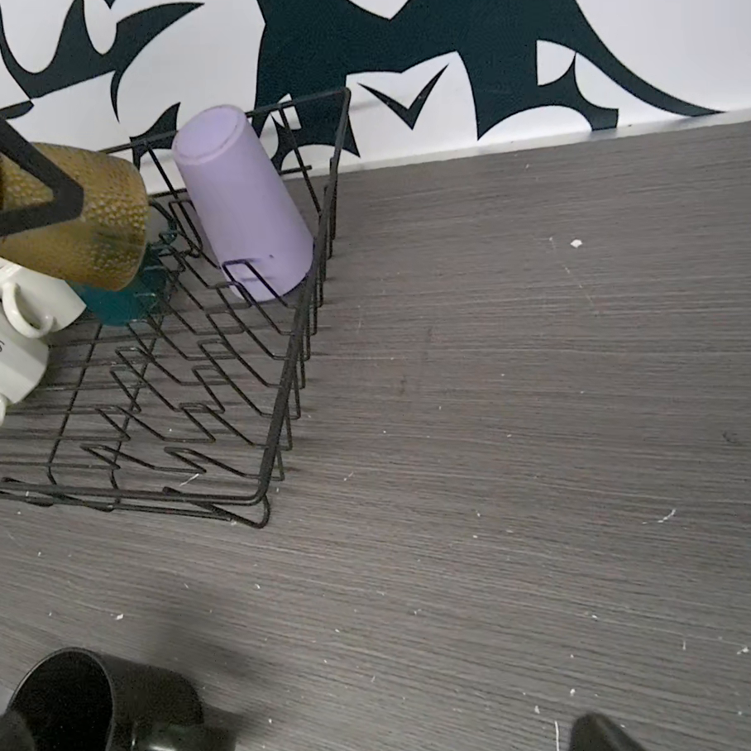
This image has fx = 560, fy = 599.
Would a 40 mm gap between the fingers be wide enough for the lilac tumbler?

No

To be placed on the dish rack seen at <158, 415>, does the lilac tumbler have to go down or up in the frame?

Down

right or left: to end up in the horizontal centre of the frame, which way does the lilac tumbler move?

Right

